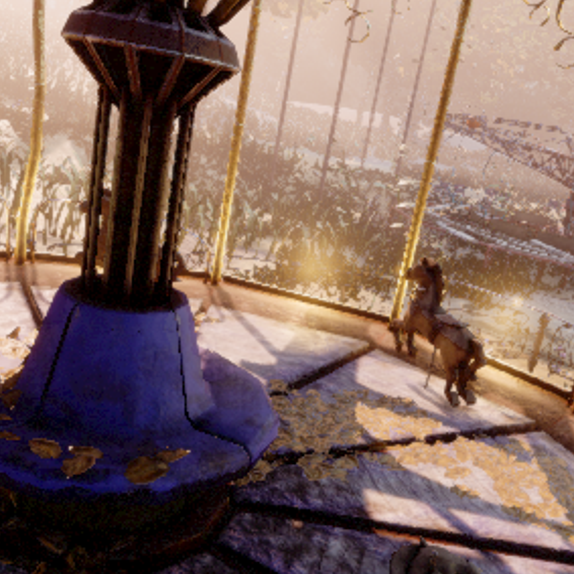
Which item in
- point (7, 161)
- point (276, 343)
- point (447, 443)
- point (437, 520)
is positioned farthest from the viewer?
point (7, 161)

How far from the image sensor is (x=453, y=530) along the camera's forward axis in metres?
3.40

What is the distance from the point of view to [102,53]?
2.56 metres

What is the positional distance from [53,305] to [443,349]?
3.08m

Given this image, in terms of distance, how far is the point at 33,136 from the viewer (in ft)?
19.9

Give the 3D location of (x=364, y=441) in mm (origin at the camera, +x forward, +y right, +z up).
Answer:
(4215, 509, -1012)

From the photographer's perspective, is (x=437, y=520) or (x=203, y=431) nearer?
(x=203, y=431)

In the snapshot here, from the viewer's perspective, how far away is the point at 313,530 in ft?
10.6

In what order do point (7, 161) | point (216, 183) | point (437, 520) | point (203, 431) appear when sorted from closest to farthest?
point (203, 431)
point (437, 520)
point (7, 161)
point (216, 183)

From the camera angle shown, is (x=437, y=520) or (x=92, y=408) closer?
(x=92, y=408)

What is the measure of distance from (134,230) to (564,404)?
4.02 m

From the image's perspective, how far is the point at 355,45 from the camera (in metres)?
74.4

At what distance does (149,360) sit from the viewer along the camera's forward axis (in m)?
2.84

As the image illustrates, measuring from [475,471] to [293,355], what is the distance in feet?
6.26

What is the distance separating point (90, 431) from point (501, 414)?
11.1ft

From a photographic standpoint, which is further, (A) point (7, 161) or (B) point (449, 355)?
(A) point (7, 161)

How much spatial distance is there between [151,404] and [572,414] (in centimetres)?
366

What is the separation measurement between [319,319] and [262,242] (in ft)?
35.6

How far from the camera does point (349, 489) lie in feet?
12.0

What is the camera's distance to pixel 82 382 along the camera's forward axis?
278 centimetres

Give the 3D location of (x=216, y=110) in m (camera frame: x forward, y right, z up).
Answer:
(47.65, -5.11, 12.80)

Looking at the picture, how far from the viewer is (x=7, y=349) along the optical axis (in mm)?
3361

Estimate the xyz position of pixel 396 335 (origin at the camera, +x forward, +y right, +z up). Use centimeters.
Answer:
(547, 94, -42)
